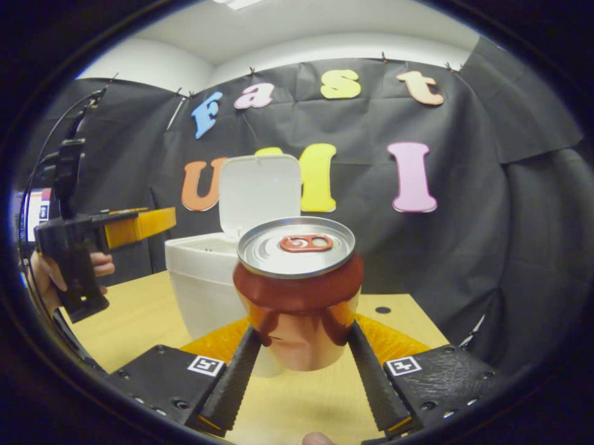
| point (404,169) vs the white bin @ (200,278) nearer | the white bin @ (200,278) |
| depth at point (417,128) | 58.0 cm |
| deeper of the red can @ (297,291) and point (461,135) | point (461,135) |
